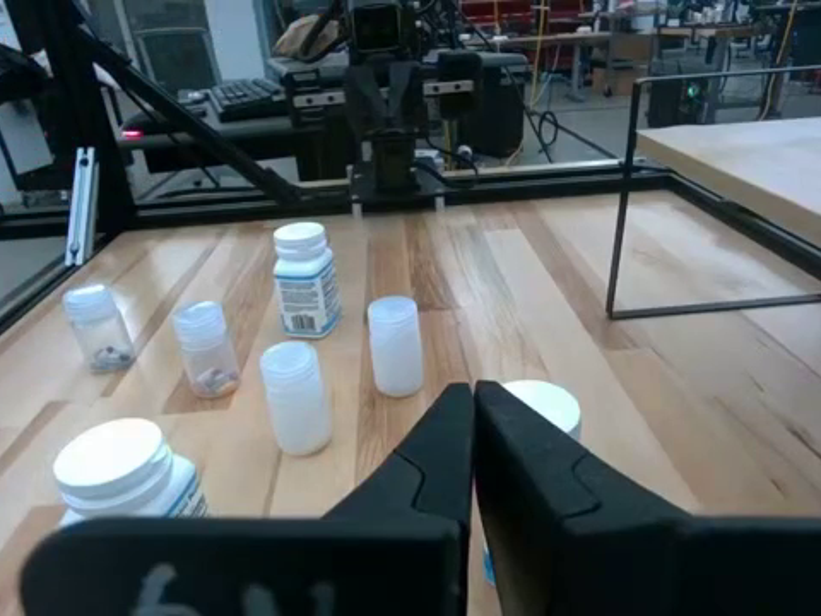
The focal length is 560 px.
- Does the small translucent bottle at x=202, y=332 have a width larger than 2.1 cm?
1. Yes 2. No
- 1
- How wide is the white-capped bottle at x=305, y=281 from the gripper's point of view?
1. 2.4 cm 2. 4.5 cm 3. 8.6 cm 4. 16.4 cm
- 2
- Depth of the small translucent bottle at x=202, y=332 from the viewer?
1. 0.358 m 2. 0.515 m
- 1
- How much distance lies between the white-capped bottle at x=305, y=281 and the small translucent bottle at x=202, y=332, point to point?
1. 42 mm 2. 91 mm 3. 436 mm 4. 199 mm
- 2
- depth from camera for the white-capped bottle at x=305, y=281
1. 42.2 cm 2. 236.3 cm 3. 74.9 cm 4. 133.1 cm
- 1
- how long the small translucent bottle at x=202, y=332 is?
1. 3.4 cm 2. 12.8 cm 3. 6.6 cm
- 3
